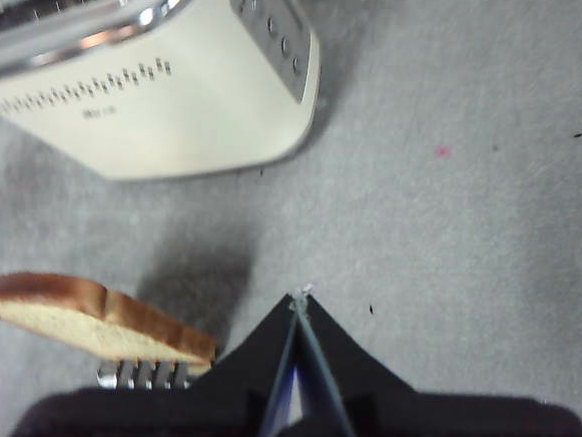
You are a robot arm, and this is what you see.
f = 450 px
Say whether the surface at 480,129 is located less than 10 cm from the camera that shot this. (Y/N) N
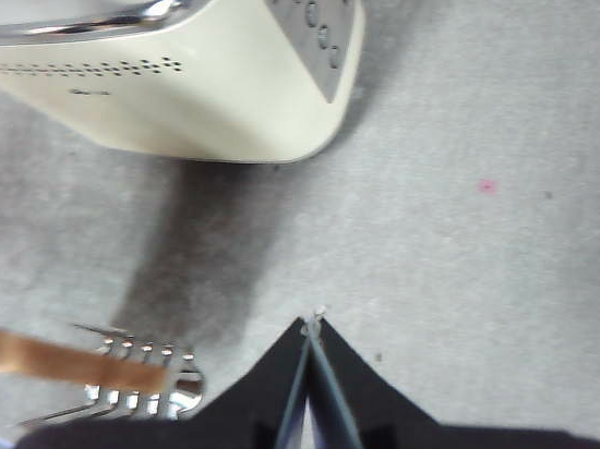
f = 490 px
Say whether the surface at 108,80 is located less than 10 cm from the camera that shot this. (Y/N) N
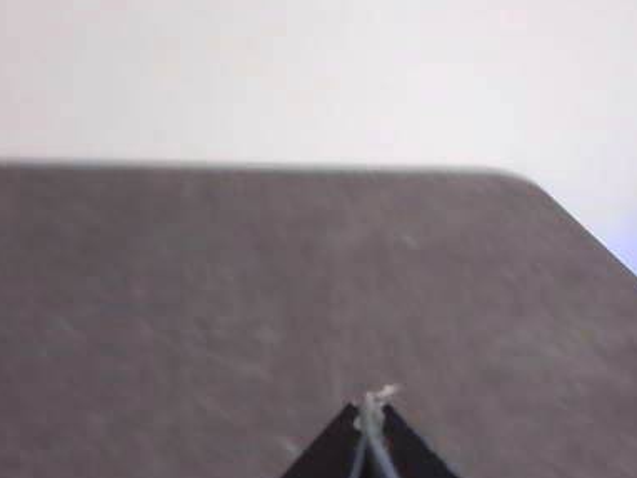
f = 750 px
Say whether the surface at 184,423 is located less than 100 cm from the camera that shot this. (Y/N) Y
